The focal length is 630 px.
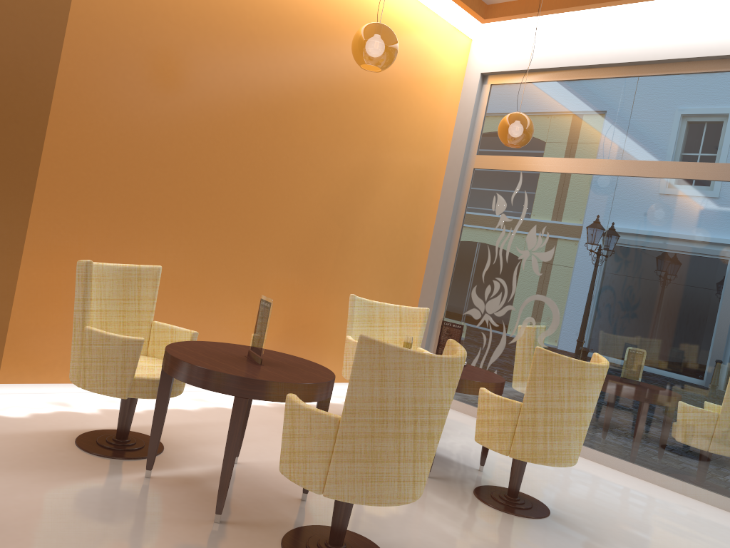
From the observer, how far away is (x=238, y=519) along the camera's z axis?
2939 mm

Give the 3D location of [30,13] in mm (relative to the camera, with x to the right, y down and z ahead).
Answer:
(-1979, -1536, 3738)

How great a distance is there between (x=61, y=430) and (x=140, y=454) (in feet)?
1.74

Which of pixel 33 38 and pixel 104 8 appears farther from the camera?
pixel 104 8

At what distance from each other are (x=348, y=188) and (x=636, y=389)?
3.05 meters

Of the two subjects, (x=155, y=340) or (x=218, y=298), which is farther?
(x=218, y=298)

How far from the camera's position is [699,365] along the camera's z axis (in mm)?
5006

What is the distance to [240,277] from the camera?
512 cm

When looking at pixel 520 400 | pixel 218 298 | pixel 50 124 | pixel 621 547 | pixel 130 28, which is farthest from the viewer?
pixel 520 400

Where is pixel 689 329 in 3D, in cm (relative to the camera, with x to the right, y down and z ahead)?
(261, 44, 509)

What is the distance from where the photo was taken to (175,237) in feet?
15.2

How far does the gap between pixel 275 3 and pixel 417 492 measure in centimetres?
392

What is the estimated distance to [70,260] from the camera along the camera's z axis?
412 centimetres

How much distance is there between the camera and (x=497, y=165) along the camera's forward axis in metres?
6.49

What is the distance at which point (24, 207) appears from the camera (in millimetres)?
3880

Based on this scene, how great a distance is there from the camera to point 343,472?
2470 mm

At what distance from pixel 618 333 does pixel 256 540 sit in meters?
3.85

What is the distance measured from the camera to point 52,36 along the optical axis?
3842 millimetres

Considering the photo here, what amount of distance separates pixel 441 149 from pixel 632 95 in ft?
6.33

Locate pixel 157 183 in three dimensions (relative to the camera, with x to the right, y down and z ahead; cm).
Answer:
(-147, -64, 447)

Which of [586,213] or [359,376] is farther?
[586,213]

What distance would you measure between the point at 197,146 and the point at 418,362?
2.94 m

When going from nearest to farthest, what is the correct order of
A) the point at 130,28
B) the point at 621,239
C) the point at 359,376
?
the point at 359,376, the point at 130,28, the point at 621,239
